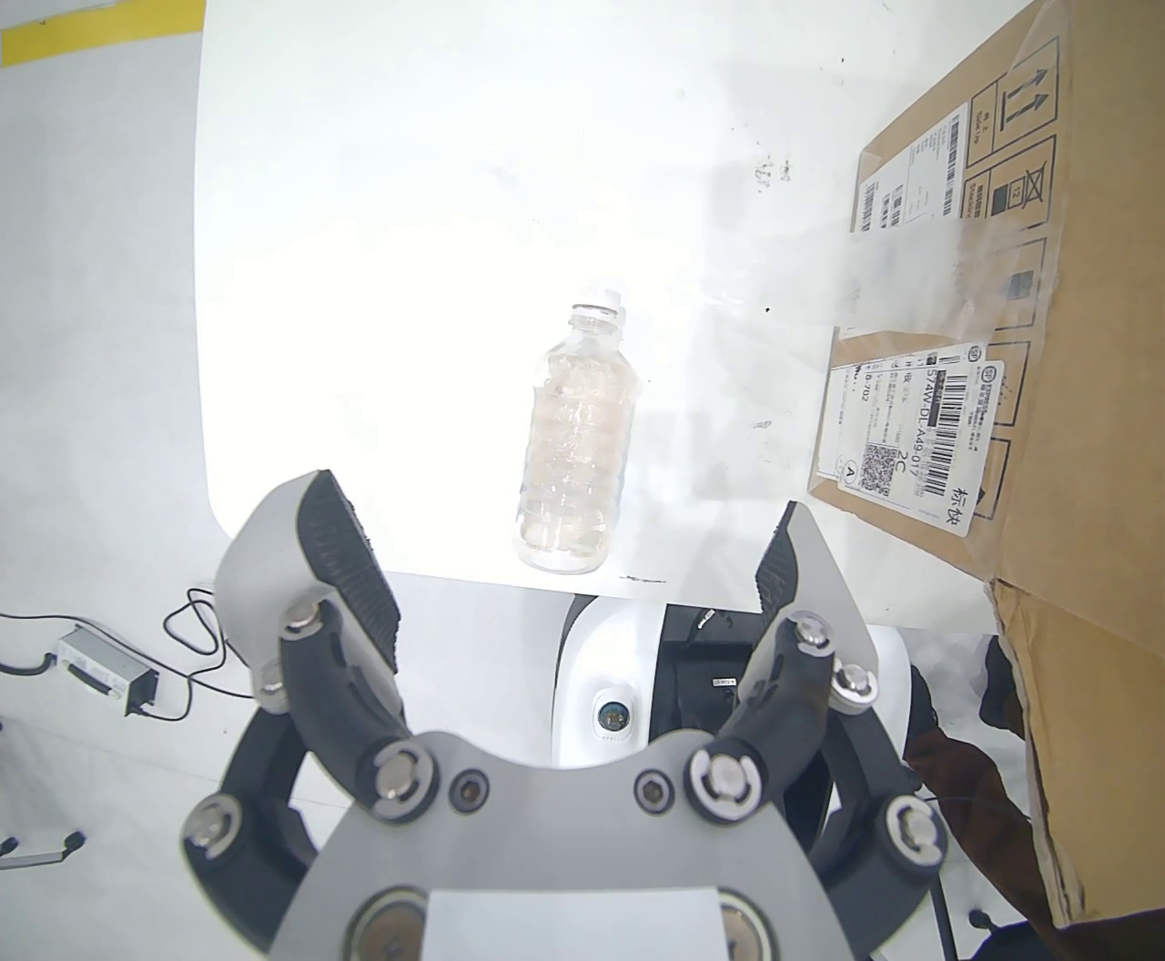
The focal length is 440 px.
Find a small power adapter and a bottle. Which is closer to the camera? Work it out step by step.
Small power adapter: at (106, 669), depth: about 105.1 cm
Bottle: at (584, 385), depth: about 26.7 cm
Comparison: 26.7 < 105.1
Closer to the camera: bottle
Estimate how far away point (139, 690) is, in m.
1.093
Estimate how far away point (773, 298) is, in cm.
29.5
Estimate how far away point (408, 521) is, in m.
0.343
